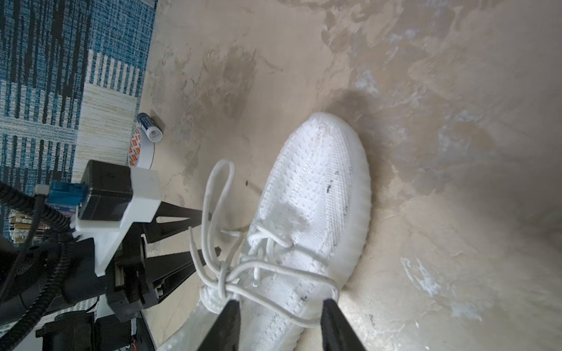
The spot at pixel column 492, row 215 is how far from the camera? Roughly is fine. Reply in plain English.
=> Estimated at 12 cm.
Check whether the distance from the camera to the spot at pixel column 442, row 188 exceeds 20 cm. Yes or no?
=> no
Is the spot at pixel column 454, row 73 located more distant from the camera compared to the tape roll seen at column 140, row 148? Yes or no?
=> no
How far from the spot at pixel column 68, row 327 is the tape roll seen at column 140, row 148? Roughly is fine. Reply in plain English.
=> About 32 cm apart.
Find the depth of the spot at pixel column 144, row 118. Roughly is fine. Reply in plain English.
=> It's about 47 cm away.
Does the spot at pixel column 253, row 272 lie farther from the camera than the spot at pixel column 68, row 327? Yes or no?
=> no
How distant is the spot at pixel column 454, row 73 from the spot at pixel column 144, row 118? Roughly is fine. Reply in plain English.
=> Around 51 cm.
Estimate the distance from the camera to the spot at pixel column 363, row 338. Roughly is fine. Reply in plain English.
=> It's about 16 cm away.
